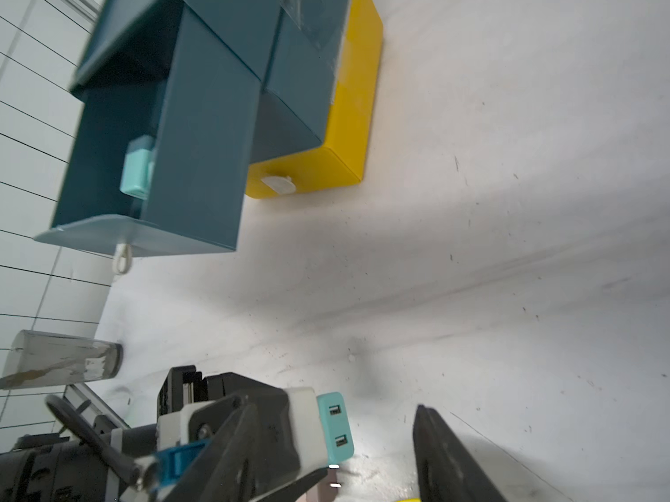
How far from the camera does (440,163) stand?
0.951ft

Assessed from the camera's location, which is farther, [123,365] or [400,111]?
[123,365]

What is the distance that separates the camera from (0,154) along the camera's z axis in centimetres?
56.4

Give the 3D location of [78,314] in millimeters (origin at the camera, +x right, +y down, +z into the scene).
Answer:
(-567, 132, 659)

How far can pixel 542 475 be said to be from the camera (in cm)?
19.0

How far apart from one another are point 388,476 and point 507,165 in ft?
0.855

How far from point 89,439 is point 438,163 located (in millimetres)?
306

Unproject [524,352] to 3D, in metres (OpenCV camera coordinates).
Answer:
(0.136, 0.068, 0.213)

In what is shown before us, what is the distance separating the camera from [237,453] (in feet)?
0.230

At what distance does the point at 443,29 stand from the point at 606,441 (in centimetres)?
37.3

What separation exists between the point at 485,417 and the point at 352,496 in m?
0.130

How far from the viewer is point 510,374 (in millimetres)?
214

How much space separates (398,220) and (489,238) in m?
0.085

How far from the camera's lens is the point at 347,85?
0.315 m

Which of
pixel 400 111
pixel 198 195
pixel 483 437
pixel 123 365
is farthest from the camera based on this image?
pixel 123 365

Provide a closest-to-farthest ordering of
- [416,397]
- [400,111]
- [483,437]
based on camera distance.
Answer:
[483,437]
[416,397]
[400,111]

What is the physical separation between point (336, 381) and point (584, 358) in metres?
0.194

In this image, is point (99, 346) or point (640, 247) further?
point (99, 346)

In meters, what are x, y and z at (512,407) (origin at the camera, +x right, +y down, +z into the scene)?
(0.125, 0.103, 0.208)

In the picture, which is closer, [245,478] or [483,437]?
[245,478]

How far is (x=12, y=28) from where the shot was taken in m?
0.578

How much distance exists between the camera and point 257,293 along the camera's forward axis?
1.250 feet

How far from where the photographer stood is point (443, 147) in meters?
0.293
